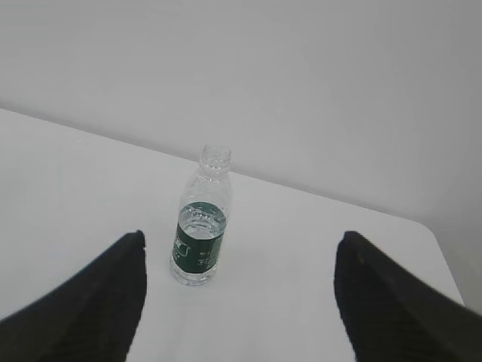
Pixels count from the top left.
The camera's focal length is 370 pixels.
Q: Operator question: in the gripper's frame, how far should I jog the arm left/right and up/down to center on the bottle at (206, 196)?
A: Left: 3.0 centimeters; down: 11.5 centimeters
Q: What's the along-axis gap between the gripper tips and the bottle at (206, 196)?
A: Approx. 24.2 centimeters
